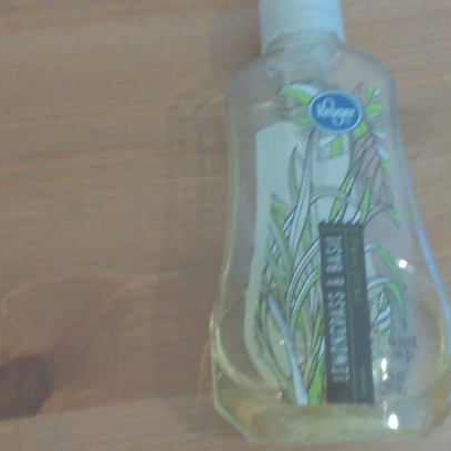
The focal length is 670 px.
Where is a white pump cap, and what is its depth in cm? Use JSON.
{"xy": [313, 19], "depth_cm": 21.4}
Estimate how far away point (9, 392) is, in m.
0.218
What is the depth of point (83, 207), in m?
0.231
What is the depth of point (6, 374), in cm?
22.0
